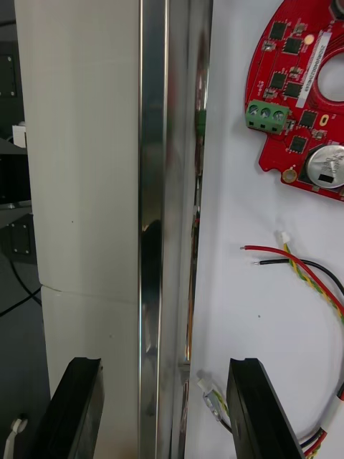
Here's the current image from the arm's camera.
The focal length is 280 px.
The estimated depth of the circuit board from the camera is 11.8cm.
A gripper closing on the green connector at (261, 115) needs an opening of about 1.2cm.
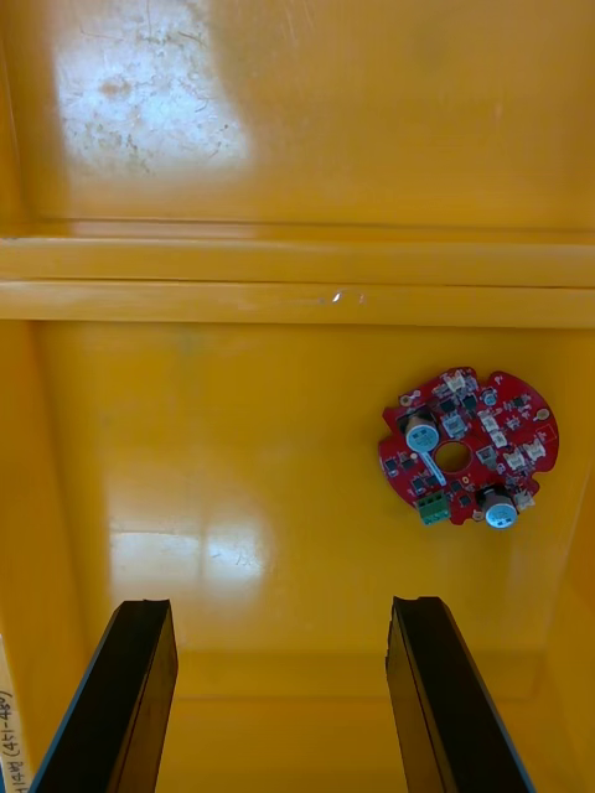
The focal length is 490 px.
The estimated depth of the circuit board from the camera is 25.1cm.
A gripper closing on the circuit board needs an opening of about 9.2cm.
